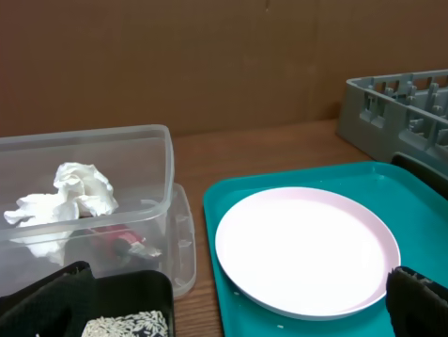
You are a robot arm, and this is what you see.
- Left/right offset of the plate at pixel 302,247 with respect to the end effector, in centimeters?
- right: 6.6 cm
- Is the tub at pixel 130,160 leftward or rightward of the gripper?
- left
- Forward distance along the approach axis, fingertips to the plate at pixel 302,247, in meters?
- approximately 0.191 m
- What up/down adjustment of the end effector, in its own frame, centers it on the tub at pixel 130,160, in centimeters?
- down: 8.7 cm
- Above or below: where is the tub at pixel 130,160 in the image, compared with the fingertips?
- above
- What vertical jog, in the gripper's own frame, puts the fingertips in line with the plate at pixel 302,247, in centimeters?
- down: 14.9 cm
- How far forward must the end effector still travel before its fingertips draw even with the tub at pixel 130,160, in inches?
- approximately 11.1 in
